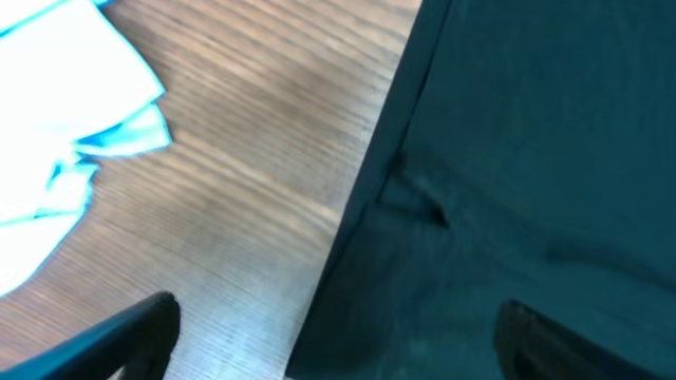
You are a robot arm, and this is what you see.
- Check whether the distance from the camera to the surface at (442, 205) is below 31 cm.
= yes
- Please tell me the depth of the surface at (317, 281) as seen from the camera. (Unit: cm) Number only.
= 19.0
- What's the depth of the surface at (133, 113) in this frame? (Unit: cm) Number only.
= 17.9
